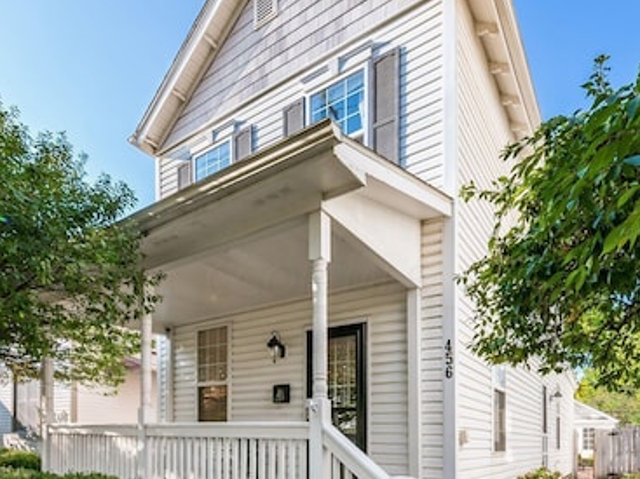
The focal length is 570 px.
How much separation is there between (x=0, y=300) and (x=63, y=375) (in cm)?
505

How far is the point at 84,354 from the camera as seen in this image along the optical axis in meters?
9.00

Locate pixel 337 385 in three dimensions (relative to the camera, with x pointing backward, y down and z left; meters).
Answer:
(-6.72, 1.76, -0.21)

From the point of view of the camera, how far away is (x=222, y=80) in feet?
31.7

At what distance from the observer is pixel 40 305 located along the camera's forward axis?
571 centimetres

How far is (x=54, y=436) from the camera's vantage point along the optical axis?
6.84 m

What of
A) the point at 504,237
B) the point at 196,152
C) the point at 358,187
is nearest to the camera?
the point at 504,237

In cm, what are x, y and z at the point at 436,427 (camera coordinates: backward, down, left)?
(-569, 192, -119)

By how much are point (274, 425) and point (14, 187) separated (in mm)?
3121

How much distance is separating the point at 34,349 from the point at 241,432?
2.88 meters

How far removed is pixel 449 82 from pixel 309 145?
2986mm

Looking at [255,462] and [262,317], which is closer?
[255,462]

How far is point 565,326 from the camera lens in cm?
326

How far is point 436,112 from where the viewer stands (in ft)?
21.2

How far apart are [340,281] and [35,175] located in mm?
3322

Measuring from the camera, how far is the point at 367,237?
5133 millimetres

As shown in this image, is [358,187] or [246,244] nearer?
[358,187]

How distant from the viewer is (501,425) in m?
7.65

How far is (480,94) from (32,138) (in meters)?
5.55

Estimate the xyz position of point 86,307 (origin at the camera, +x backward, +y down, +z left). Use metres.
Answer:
(-6.11, 0.74, 2.53)

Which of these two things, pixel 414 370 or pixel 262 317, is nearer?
pixel 414 370

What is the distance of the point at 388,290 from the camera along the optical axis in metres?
6.40

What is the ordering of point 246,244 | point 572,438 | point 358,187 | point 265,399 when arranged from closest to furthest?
point 358,187, point 246,244, point 265,399, point 572,438
